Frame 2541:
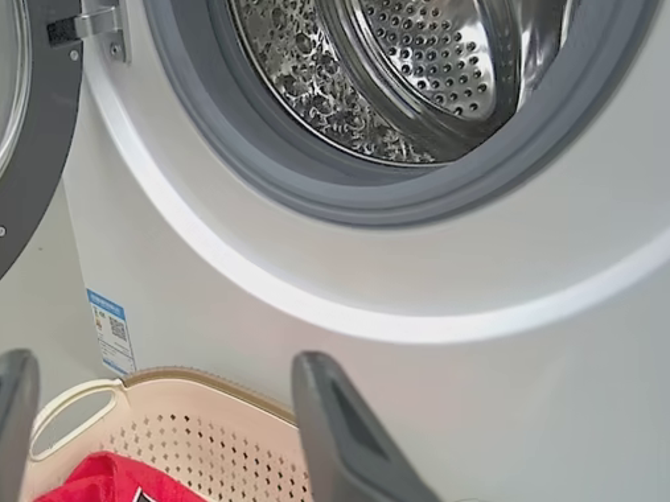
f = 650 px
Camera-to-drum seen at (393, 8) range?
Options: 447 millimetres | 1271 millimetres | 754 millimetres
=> 754 millimetres
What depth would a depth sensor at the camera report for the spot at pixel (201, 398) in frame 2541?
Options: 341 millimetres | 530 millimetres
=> 530 millimetres
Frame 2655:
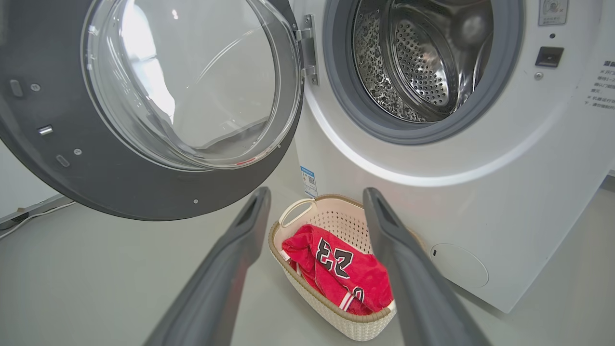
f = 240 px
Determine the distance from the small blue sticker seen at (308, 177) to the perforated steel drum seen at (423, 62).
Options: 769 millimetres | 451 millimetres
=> 451 millimetres
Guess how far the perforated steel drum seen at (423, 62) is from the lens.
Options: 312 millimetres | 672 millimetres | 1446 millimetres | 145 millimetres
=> 672 millimetres
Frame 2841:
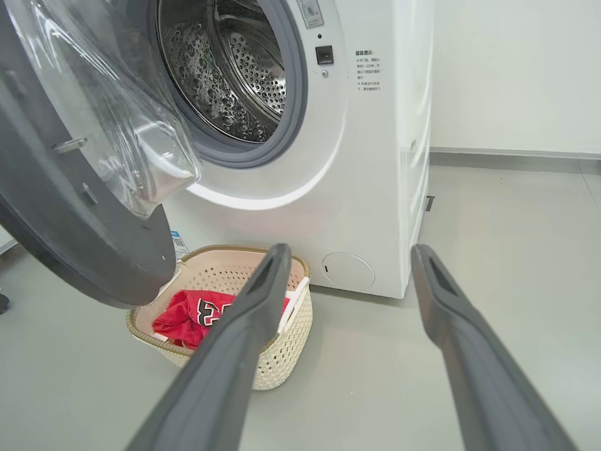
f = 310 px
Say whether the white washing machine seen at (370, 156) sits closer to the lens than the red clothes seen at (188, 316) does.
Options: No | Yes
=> Yes
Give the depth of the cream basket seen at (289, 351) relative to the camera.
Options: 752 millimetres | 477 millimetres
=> 477 millimetres
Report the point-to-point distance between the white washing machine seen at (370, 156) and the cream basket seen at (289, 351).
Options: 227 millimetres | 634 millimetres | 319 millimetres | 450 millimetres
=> 319 millimetres
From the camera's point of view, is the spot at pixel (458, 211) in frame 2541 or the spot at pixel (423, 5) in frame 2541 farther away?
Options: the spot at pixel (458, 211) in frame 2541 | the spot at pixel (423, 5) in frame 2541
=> the spot at pixel (423, 5) in frame 2541
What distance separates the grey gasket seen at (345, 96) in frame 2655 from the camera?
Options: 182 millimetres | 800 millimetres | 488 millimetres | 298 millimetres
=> 488 millimetres
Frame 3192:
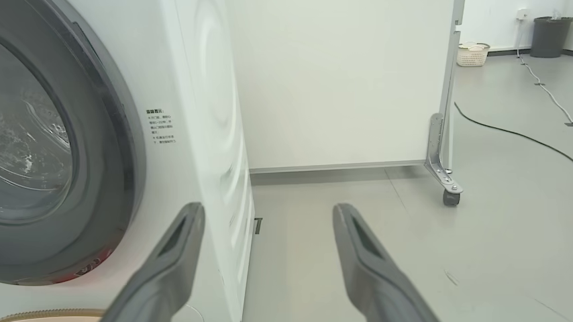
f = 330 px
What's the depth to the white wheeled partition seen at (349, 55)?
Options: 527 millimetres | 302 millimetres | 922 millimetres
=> 922 millimetres
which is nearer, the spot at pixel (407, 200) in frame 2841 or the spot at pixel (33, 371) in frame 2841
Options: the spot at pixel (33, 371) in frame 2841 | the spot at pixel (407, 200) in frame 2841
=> the spot at pixel (407, 200) in frame 2841
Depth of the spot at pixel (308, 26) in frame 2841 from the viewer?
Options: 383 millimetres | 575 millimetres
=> 383 millimetres
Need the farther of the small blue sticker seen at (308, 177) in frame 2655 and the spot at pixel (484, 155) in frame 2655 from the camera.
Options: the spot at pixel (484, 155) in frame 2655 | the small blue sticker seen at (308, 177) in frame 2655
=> the small blue sticker seen at (308, 177) in frame 2655
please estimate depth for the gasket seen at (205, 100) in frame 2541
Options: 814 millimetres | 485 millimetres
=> 485 millimetres
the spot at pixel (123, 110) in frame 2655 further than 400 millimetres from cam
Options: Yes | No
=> No
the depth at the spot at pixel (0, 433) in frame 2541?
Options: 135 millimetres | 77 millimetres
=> 77 millimetres
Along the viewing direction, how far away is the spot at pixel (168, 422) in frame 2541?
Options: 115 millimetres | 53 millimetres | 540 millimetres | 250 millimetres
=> 540 millimetres
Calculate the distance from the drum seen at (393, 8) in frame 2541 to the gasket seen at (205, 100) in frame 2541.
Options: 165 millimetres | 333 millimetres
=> 333 millimetres
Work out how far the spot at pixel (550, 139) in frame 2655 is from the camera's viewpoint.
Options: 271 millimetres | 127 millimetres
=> 271 millimetres
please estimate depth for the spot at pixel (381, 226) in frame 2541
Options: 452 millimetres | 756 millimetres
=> 452 millimetres
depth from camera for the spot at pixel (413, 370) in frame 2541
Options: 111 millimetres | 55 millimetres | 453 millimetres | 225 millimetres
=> 453 millimetres
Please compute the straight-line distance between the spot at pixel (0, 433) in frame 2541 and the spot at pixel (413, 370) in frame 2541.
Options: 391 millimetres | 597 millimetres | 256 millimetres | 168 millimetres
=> 391 millimetres
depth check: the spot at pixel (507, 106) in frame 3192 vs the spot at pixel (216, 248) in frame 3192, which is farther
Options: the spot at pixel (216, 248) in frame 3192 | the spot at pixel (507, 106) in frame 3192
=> the spot at pixel (507, 106) in frame 3192
